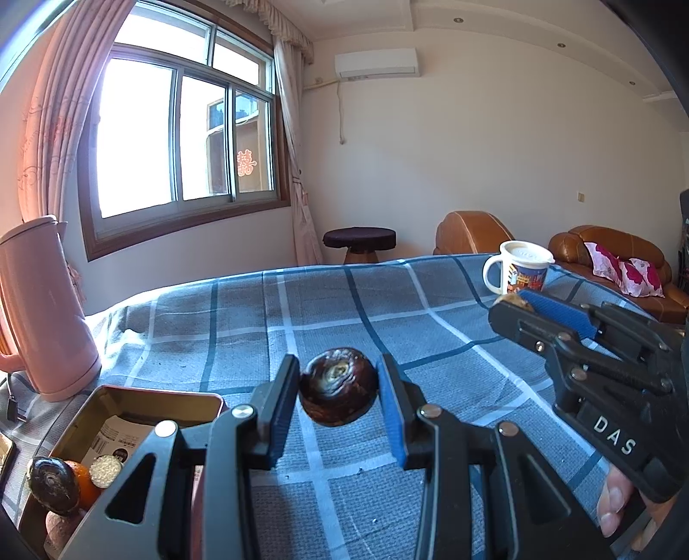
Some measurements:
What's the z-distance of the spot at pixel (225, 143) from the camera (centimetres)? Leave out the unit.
152.3
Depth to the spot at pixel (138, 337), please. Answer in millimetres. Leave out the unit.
306
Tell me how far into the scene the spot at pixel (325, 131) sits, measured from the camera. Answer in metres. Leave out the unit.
2.243
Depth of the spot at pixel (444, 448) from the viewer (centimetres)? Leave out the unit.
6.1
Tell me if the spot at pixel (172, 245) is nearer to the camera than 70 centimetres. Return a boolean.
False
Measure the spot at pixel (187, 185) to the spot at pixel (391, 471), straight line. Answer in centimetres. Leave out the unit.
166.4
